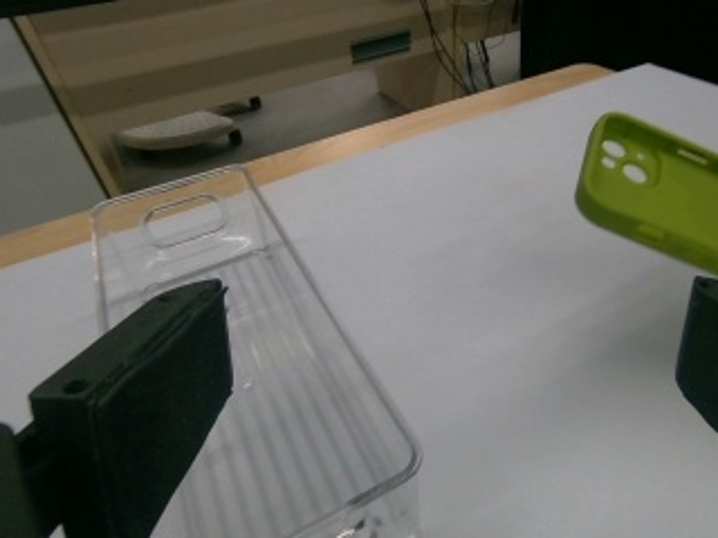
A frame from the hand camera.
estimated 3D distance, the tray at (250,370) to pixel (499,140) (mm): 343
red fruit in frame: Nope.
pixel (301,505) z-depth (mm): 234
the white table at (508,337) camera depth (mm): 298
